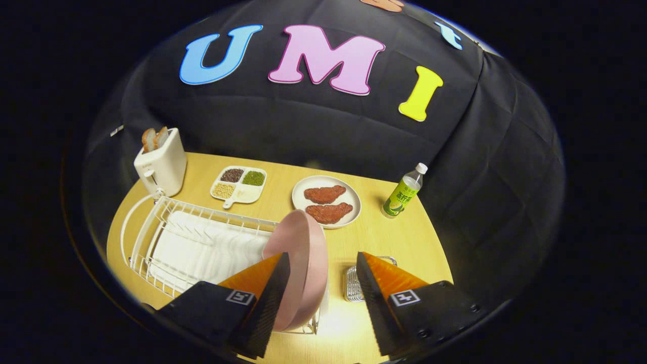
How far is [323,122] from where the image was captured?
52.4 cm

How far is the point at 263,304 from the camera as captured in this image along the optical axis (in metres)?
0.063

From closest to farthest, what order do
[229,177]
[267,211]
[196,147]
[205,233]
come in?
[205,233], [267,211], [229,177], [196,147]

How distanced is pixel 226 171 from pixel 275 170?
0.172m

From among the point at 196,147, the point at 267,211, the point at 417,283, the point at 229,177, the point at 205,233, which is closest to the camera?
the point at 417,283

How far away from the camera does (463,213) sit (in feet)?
2.152

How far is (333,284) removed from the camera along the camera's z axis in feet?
0.957

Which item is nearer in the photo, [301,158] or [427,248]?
[427,248]

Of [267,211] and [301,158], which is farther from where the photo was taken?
[301,158]

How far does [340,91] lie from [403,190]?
0.399 m

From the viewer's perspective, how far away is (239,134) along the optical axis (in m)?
0.501

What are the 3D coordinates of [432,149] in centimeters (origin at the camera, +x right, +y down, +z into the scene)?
(53.0, -22.7, 69.4)

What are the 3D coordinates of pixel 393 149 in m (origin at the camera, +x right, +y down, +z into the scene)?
(0.283, -0.191, 0.659)

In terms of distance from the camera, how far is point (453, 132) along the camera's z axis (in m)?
0.636

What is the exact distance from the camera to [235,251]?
0.296m

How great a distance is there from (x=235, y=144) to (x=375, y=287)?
0.632 metres

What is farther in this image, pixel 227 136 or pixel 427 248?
pixel 227 136

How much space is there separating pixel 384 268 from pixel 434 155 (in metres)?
0.852

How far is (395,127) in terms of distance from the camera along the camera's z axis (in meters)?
0.576

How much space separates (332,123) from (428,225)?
0.527 metres

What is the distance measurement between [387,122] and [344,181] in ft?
1.023

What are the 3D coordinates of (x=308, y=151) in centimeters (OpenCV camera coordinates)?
(-7.2, -15.9, 60.3)

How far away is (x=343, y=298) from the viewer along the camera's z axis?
268mm
